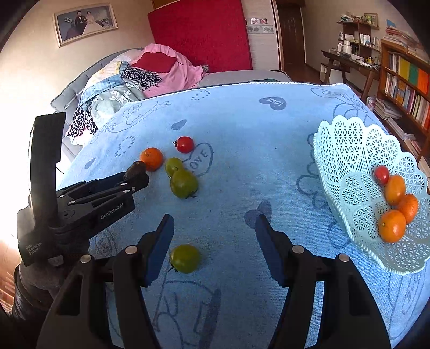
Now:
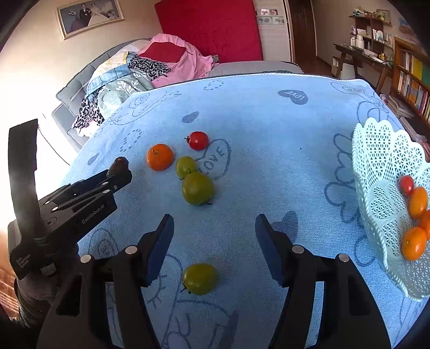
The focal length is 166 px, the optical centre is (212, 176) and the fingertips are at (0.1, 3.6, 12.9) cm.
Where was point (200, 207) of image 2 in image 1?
[186, 199]
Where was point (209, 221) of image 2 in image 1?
[194, 211]
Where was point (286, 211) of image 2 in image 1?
[261, 201]
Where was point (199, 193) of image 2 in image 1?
[185, 188]
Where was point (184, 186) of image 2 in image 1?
[172, 183]
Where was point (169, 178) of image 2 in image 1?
[159, 176]
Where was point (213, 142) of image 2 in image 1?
[198, 145]
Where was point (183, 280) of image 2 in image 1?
[170, 260]
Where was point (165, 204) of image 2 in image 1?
[155, 199]
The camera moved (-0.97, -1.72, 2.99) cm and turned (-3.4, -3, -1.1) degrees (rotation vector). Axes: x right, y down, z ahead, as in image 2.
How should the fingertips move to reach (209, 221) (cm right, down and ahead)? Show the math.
Same point in image 1: (194, 211)
Lens distortion: small
Without the rotation = (194, 211) rotated by (3.4, 3, 1.1) degrees = (202, 200)
Disparity in y = 200 - 221 = -21 px
Pixels from centre = 200 - 176 = 24 px
Depth = (focal length * move down - pixels from centre * move ahead) / disparity = (166 * (-1.72) - 24 * 2.99) / (-21) = (-285.52 - 71.76) / (-21) = -357.28 / (-21) = 17.0 cm
Right of the camera ~ -0.3 cm
Down from the camera ~ 4.8 cm
Offset = (right, down, depth) - fingertips = (-0.3, 4.8, 17.0) - (0.1, 3.6, 12.9) = (-0.4, 1.2, 4.1) cm
Would closing now pinch that exact spot? no
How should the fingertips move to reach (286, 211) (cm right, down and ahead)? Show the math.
Same point in image 1: (261, 201)
Lens distortion: too large to triangulate
Estimated depth ~ 15.6 cm
Right of the camera ~ 7.6 cm
Down from the camera ~ 3.7 cm
Offset = (right, down, depth) - fingertips = (7.6, 3.7, 15.6) - (0.1, 3.6, 12.9) = (7.5, 0.1, 2.7) cm
Would closing now pinch that exact spot? no
